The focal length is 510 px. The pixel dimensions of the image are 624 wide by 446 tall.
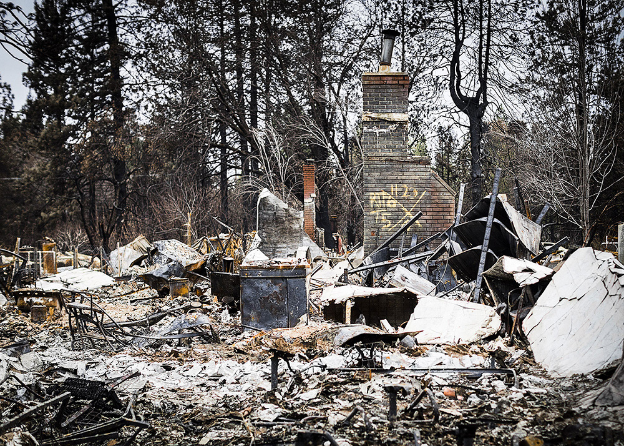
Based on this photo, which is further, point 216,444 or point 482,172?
point 482,172

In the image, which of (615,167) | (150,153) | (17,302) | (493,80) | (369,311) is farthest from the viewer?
(150,153)

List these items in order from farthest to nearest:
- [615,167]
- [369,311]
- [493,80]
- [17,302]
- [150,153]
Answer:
[150,153], [493,80], [615,167], [17,302], [369,311]

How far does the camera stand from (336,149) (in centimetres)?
2219

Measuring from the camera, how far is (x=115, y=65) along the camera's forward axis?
2469 centimetres

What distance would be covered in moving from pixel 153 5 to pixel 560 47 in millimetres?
17693

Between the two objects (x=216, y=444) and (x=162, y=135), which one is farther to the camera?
(x=162, y=135)

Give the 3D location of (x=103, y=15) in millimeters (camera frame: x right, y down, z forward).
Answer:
(-9996, -9906, 24281)

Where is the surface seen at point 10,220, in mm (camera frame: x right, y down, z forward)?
(-18400, -171, 30922)

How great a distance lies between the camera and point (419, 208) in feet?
33.3

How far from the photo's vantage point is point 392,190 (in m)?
10.2

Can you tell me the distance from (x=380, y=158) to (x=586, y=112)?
6.86m

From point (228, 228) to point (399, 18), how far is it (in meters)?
13.9

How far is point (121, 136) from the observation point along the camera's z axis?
24203mm

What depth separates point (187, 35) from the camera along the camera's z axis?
2173cm

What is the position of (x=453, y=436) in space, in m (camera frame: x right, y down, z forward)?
(0.95, 1.44, 3.42)

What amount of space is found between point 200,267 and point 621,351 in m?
7.79

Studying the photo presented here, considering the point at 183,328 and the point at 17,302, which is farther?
the point at 17,302

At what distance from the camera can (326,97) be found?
21.6 m

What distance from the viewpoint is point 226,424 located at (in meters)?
3.80

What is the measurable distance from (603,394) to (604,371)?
670mm

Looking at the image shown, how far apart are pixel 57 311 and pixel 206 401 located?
581cm

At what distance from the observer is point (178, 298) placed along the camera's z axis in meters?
9.79
